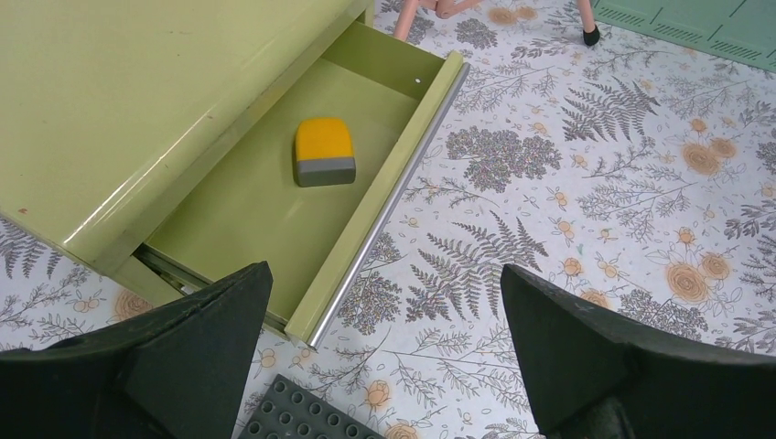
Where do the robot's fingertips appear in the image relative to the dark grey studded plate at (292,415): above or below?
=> Above
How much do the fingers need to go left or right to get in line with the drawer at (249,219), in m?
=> Left 0.10 meters
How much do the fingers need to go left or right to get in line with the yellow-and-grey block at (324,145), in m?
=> Left 0.05 meters
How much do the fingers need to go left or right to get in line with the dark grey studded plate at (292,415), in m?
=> Left 0.07 meters
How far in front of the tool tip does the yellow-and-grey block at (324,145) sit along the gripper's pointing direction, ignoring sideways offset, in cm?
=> 15 centimeters
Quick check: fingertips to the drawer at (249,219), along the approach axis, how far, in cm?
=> 10 centimeters
